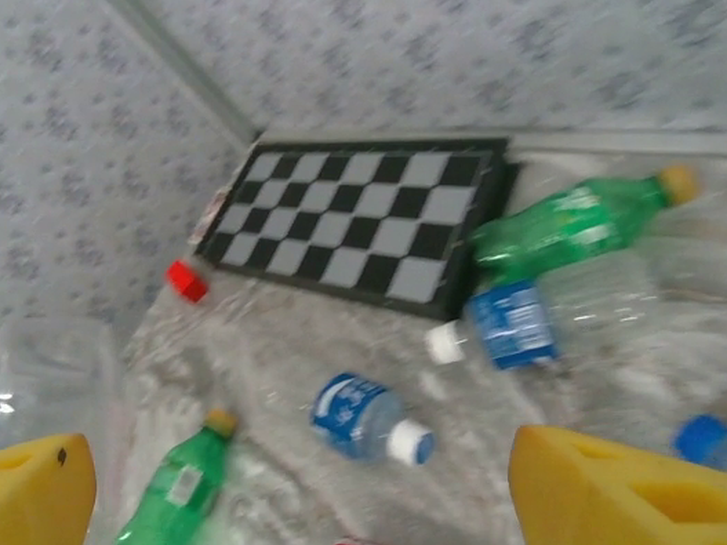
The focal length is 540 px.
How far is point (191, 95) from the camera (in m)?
0.809
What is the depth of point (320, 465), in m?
0.479
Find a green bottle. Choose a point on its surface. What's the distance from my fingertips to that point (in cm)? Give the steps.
Where the fingertips would meet: at (301, 455), depth ≈ 9.3 cm
Green bottle: at (153, 541), depth ≈ 47.0 cm
Forward = object depth − fingertip depth = 47.0 − 9.3 = 37.7 cm
Right of the fingertips ≈ -12.6 cm
Down from the fingertips ≈ 22.0 cm
Distance = √(forward² + right² + down²) = √(37.7² + (-12.6)² + 22.0²) = 45.4 cm
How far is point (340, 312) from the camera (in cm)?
56.0
